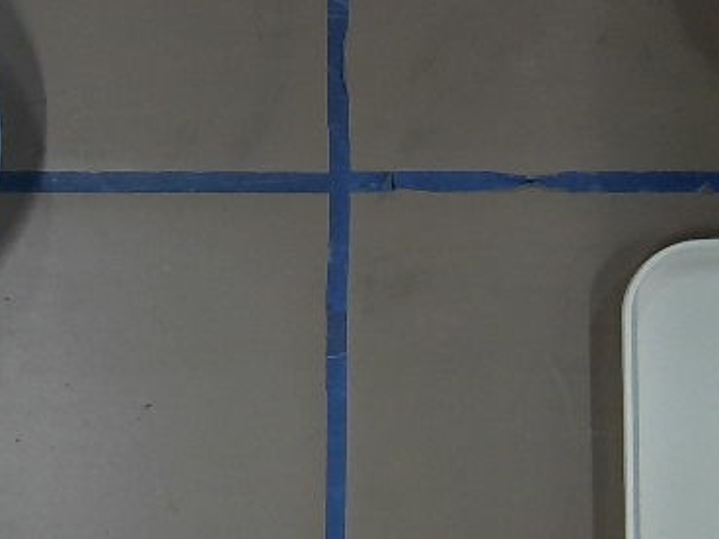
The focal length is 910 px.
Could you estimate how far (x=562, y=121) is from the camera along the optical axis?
1.463ft

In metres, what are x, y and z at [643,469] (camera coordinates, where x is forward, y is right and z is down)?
(0.456, 0.142, 0.100)

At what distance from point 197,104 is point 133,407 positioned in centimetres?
15.1

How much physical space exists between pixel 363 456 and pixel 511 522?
0.083 metres

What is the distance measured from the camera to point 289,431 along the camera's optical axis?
17.54 inches

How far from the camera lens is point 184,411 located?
442 millimetres

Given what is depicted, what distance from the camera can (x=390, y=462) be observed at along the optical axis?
450 millimetres

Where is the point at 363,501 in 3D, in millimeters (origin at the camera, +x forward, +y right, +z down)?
(450, 2, 117)

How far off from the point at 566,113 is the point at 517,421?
5.95 inches

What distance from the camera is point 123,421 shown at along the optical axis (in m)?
0.440

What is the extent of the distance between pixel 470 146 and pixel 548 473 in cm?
16.7

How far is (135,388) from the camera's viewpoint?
17.30 inches

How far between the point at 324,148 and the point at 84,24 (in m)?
0.127

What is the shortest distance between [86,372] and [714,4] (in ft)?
1.141

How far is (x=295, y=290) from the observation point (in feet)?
1.451

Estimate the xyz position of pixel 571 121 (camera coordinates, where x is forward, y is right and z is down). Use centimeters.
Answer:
(44.6, 10.1, -7.0)

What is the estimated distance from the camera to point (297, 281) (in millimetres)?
442

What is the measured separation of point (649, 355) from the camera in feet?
1.488
